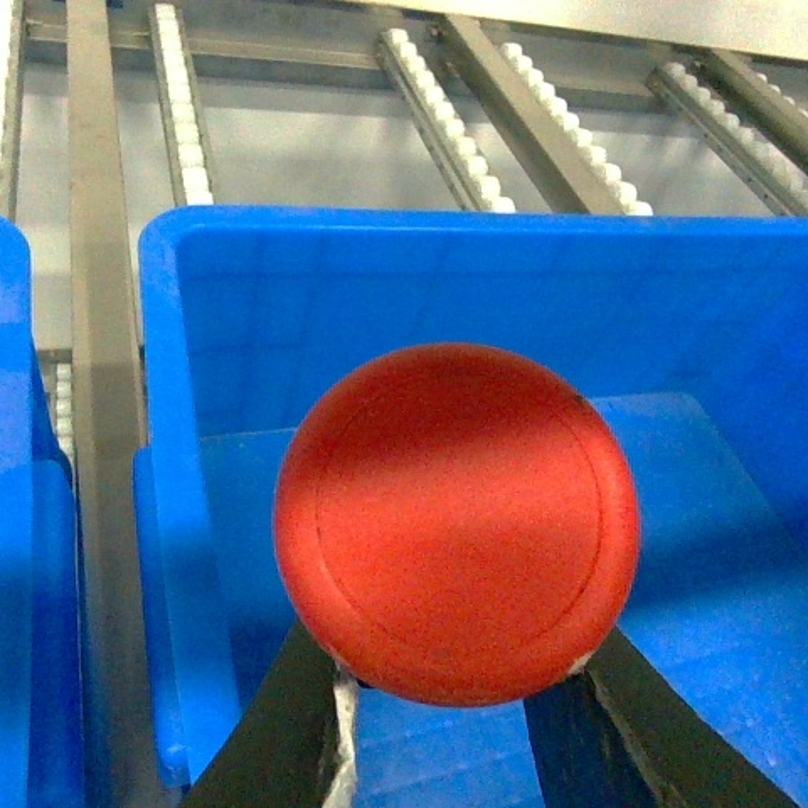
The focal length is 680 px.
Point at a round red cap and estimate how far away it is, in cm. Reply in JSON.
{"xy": [458, 524], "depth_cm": 6.6}
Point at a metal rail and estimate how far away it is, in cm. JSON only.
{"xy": [98, 421], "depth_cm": 40.3}
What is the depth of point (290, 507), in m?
0.07
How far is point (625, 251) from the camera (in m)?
0.38
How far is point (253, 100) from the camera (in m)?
0.89
